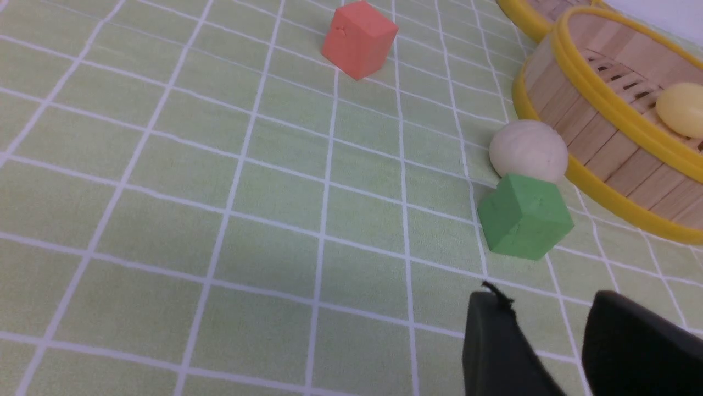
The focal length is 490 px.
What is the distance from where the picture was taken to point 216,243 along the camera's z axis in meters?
0.223

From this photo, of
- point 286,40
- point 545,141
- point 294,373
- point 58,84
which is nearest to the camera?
point 294,373

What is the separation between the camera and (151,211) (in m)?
0.222

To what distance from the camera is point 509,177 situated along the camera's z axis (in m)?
0.284

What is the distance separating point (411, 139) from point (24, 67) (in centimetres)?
22.1

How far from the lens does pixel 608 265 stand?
0.320 metres

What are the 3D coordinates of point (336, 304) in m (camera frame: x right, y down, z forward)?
(-0.008, 0.046, 0.226)

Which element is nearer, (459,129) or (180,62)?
(180,62)

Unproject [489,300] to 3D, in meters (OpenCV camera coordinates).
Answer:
(0.029, 0.021, 0.107)

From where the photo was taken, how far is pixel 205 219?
230 millimetres

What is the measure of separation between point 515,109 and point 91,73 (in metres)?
0.313

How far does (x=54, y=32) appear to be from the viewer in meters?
0.274

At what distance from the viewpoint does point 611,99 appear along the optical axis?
1.108 ft

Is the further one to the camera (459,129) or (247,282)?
(459,129)

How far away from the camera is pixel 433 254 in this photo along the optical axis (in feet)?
0.882

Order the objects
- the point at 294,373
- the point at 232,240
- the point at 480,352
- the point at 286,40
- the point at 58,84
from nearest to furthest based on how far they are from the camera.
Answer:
the point at 480,352, the point at 294,373, the point at 232,240, the point at 58,84, the point at 286,40

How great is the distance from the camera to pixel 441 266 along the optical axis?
0.871 ft

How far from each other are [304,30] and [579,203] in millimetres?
237

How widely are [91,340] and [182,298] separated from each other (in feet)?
0.115

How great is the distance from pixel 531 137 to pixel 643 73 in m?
0.269

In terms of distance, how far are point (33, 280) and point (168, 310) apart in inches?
1.93

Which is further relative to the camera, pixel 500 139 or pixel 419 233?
pixel 500 139

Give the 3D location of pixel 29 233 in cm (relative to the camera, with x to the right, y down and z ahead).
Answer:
(-12.7, 1.1, 19.5)
